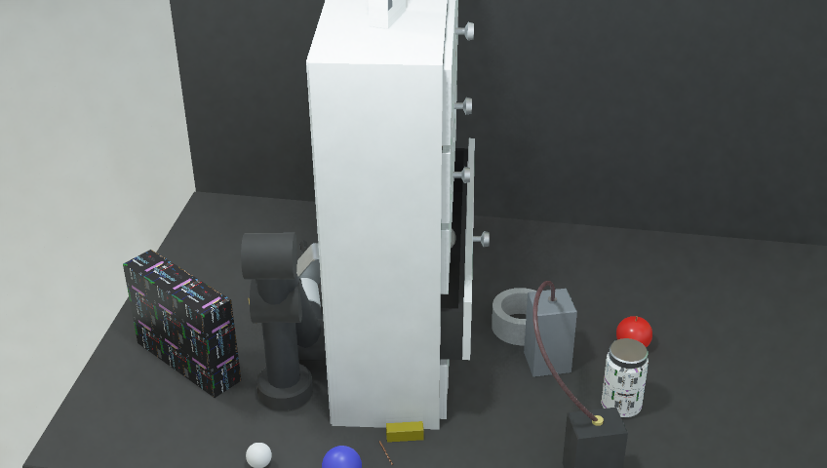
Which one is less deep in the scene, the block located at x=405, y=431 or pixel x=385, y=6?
pixel x=385, y=6
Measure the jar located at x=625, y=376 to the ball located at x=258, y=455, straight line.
1.9 feet
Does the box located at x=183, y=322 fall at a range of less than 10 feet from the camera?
yes
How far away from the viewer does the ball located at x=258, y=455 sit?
5.6 feet
